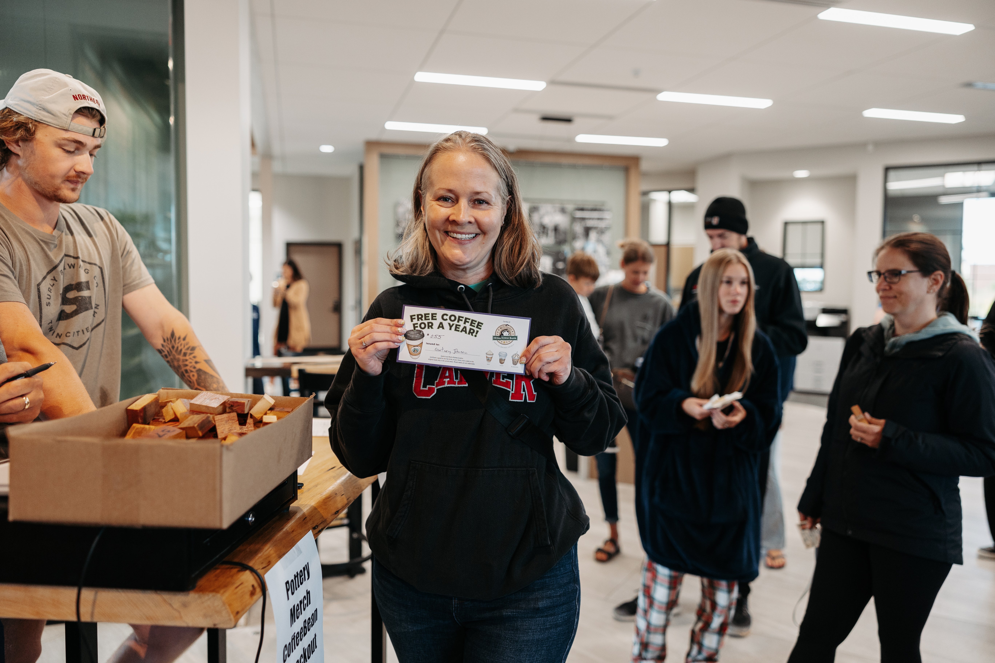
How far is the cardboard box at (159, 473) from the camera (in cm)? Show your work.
Edges: (9, 460), (310, 456)
True size ≈ 38.0 cm
Size in the image = sqrt((310 - 9)^2 + (460 - 456)^2) = 301 px
Focal length ≈ 660 px
Distance = focal length * true size / size in the image = 660 * 38.0 / 301 = 83.3 cm
